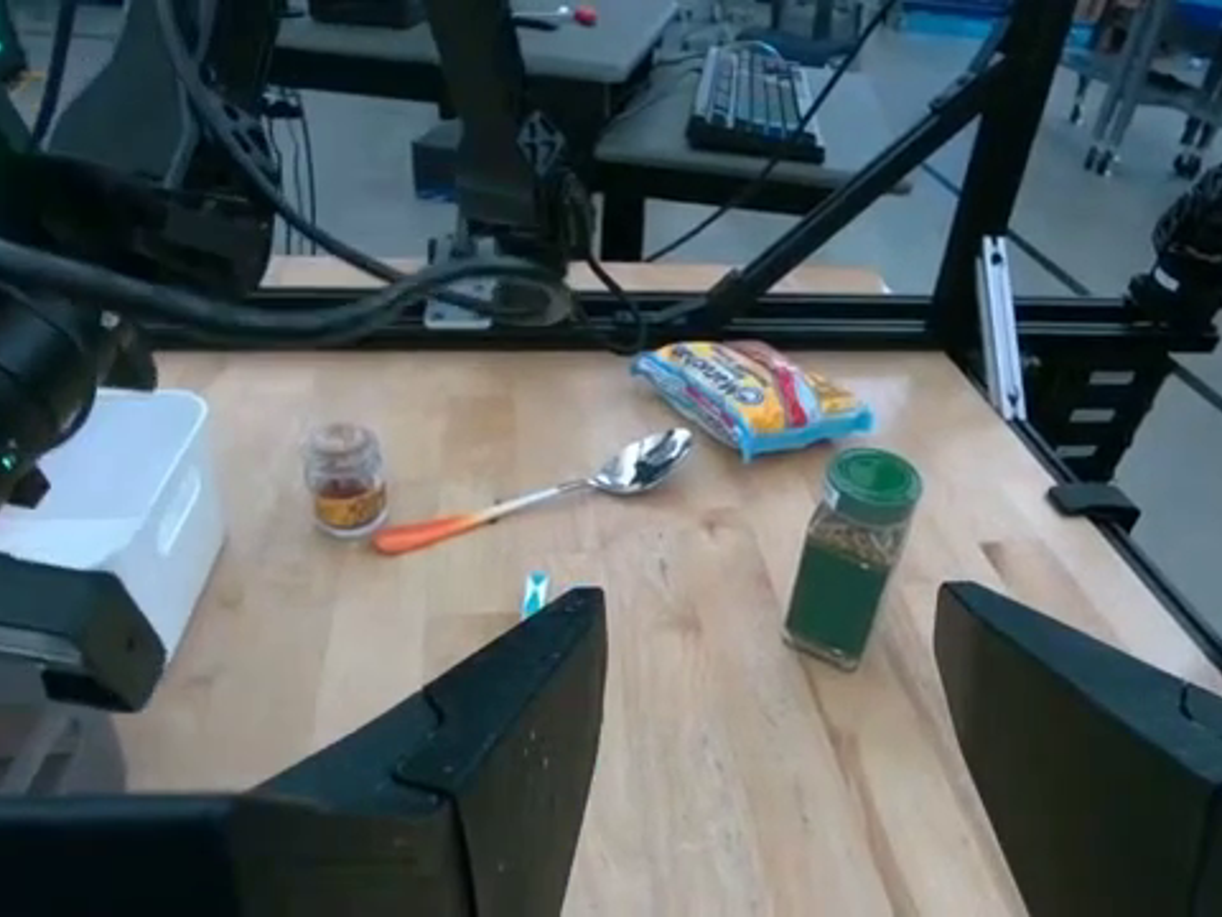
How far away does the metal spoon sit from the point where this was shot? -> 51.7 centimetres
Before I do anything, I need to know how wide the jar at <871, 480> is. -> 4.2 centimetres
dist the jar at <871, 480> to the metal spoon at <640, 467>? -> 18.1 centimetres
